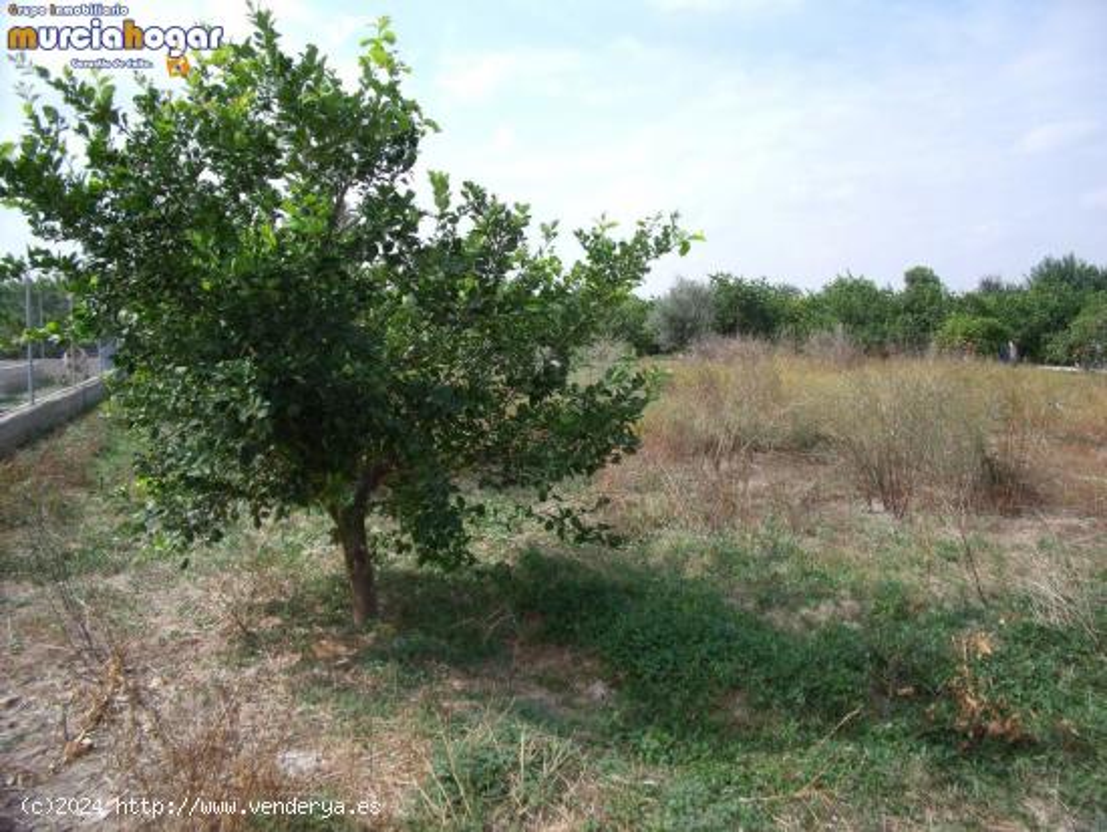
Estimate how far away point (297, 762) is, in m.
2.95
